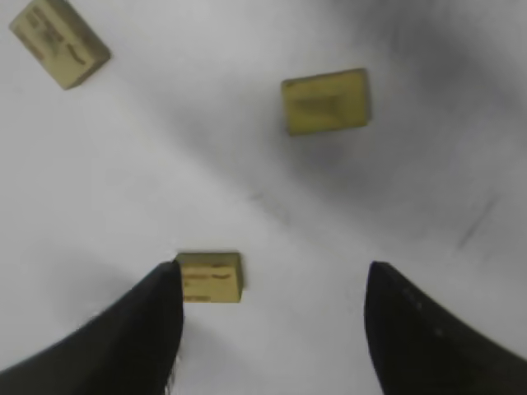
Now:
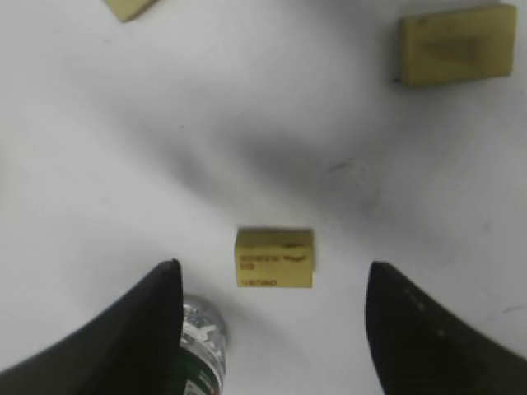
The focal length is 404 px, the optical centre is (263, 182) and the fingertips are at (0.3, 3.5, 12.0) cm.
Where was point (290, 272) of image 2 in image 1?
[220, 289]
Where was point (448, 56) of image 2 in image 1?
[314, 111]
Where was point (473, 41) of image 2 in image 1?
[333, 99]
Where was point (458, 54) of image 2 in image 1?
[322, 109]
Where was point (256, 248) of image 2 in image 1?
[189, 267]
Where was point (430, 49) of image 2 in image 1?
[302, 106]
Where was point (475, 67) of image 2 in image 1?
[339, 119]
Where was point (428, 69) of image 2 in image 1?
[301, 121]
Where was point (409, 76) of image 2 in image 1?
[290, 128]
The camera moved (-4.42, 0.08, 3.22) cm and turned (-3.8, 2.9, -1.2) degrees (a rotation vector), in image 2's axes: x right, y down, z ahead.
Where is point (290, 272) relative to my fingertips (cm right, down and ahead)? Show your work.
Match in image 1: (220, 289)
Lens distortion: small
With the camera's turn undone = (220, 289) rotated by (3.8, -2.9, 1.2) degrees = (198, 260)
Disparity in x = 198 - 290 = -92 px
Pixels from centre = 198 - 263 = -65 px
Depth = (focal length · move right - pixels from centre · move ahead) / disparity = (404 · (-4.42) - (-65) · 3.22) / (-92) = (-1785.68 - (-209.3)) / (-92) = -1576.38 / (-92) = 17.1 cm
Right of the camera = (x - centre x) · depth / focal length = (290 - 263) · 17.1 / 404 = 1.1 cm
Down from the camera = (y - centre y) · depth / focal length = (272 - 182) · 17.1 / 404 = 3.8 cm
Offset = (right, down, depth) - fingertips = (1.1, 3.8, 17.1) - (0.3, 3.5, 12.0) = (0.8, 0.3, 5.1) cm
If I closed now, would that point be between the fingertips? no
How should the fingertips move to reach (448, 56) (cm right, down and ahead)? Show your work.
Match in image 1: (314, 111)
Lens distortion: small
With the camera's turn undone = (314, 111) rotated by (3.8, -2.9, 1.2) degrees = (296, 84)
Disparity in x = 296 - 448 = -152 px
Pixels from centre = 296 - 263 = 33 px
Depth = (focal length · move right - pixels from centre · move ahead) / disparity = (404 · (-4.42) - 33 · 3.22) / (-152) = (-1785.68 - 106.26) / (-152) = -1891.94 / (-152) = 12.4 cm
Right of the camera = (x - centre x) · depth / focal length = (448 - 263) · 12.4 / 404 = 5.7 cm
Down from the camera = (y - centre y) · depth / focal length = (56 - 182) · 12.4 / 404 = -3.9 cm
Offset = (right, down, depth) - fingertips = (5.7, -3.9, 12.4) - (0.3, 3.5, 12.0) = (5.4, -7.4, 0.4) cm
If I closed now, would that point be between the fingertips? no
